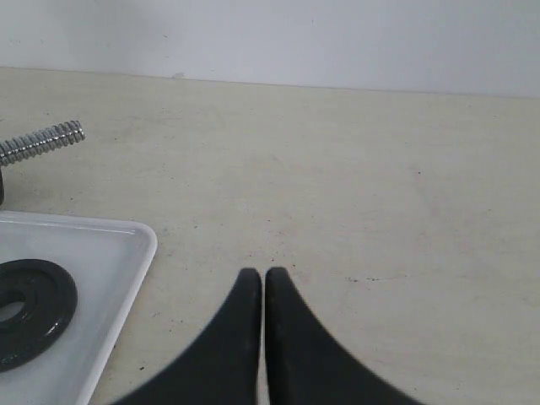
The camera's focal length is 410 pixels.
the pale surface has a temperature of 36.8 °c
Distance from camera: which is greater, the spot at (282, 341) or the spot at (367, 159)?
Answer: The spot at (367, 159).
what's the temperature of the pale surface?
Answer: 36.8 °c
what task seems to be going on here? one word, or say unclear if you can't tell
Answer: unclear
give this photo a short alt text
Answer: tray with black ring and metal coil
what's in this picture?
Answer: a mostly bare, pale wood-look surface with a white tray holding a flat black ring at the left, a ridged silvery coil behind it, and dark gripper fingers at the bottom.
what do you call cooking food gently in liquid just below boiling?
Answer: simmering
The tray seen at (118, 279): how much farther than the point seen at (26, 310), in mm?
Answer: Approx. 45 mm.
